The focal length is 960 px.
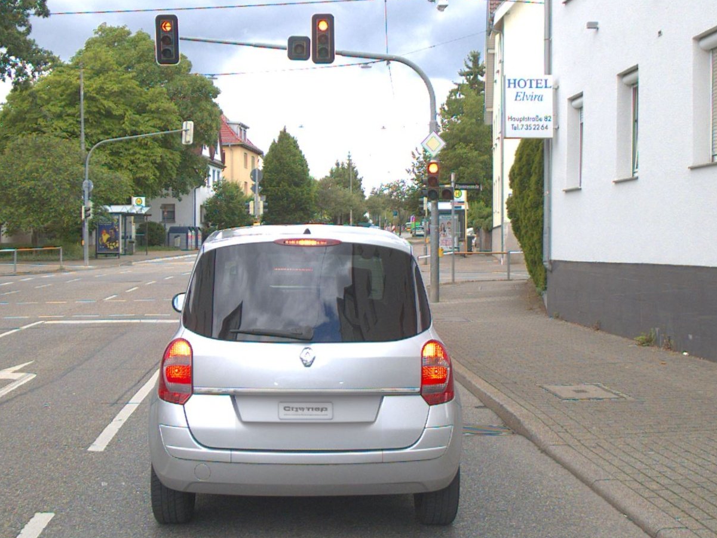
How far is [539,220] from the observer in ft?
56.3

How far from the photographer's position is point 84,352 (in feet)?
40.9

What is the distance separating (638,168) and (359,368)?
9563 millimetres

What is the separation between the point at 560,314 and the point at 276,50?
29.6ft

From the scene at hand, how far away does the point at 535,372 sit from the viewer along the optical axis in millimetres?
10425

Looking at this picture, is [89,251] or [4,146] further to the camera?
[4,146]

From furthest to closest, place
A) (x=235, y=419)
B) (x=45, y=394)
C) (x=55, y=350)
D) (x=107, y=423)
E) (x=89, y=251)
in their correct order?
1. (x=89, y=251)
2. (x=55, y=350)
3. (x=45, y=394)
4. (x=107, y=423)
5. (x=235, y=419)

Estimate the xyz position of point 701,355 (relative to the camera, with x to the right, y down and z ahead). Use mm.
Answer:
(3906, 934, 11217)

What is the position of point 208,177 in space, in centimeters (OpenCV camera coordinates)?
(-1181, -682, 7517)

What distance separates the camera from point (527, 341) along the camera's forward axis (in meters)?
13.1

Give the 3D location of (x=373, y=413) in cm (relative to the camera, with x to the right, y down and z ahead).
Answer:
(7, 68, 480)

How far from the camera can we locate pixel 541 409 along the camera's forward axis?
26.8ft

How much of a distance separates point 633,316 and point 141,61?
196ft

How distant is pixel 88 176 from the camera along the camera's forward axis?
45.6 meters

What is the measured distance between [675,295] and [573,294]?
395cm

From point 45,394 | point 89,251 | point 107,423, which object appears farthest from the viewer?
point 89,251

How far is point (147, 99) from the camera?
2483 inches

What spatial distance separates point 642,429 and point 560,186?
9.26 m

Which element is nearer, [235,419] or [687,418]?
[235,419]

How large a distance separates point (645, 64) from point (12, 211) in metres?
40.9

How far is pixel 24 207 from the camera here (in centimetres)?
4835

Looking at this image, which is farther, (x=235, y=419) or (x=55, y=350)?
(x=55, y=350)

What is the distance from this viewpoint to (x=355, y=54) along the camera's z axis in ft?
70.3
